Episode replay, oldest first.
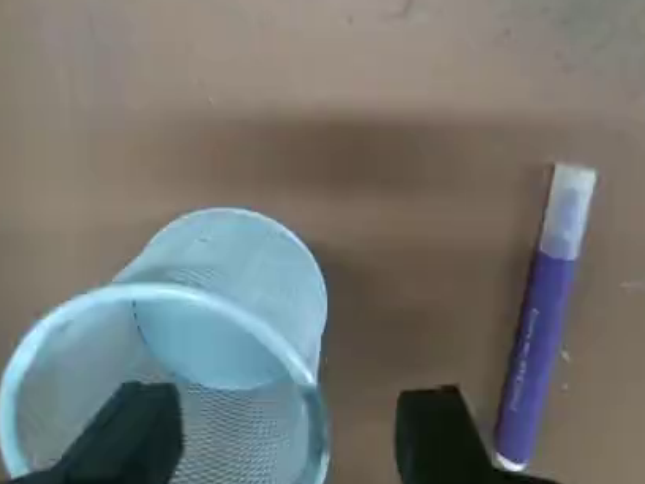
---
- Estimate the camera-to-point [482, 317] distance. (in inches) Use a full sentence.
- Seen from the camera, point [482, 317] lies at a depth of 10.0in.
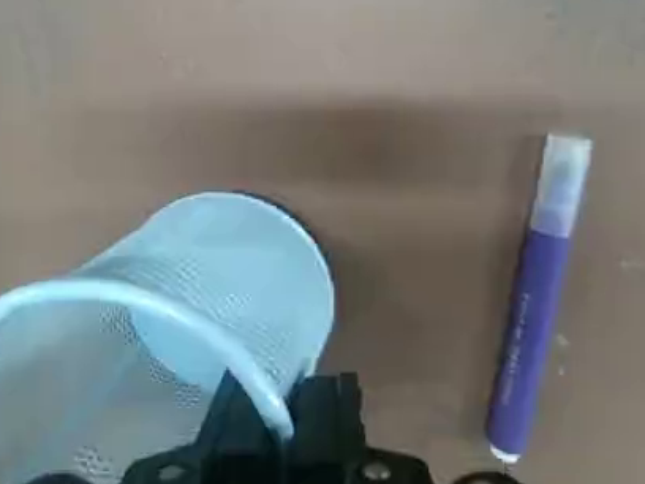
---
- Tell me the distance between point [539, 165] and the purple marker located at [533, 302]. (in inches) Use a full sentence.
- Taking depth into account, point [539, 165] and the purple marker located at [533, 302] are 2.0in apart.
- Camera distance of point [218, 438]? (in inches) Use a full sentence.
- Along the camera's viewing axis, point [218, 438] is 4.6in out.
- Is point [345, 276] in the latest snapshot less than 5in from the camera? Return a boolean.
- false
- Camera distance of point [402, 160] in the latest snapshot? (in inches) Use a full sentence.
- The estimated depth of point [402, 160] in the latest snapshot from the camera is 8.8in.
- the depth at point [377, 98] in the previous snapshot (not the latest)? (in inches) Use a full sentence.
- The depth of point [377, 98] in the previous snapshot (not the latest) is 9.0in.
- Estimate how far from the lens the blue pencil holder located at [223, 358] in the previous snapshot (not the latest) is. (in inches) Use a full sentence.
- The distance between the lens and the blue pencil holder located at [223, 358] in the previous snapshot (not the latest) is 10.3in.
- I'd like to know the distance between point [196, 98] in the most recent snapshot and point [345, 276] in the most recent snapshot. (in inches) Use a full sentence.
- The Euclidean distance from point [196, 98] in the most recent snapshot to point [345, 276] in the most recent snapshot measures 3.4in.
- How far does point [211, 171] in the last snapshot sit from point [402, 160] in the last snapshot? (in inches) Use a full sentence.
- The distance from point [402, 160] in the last snapshot to point [211, 171] in the last snapshot is 2.8in.
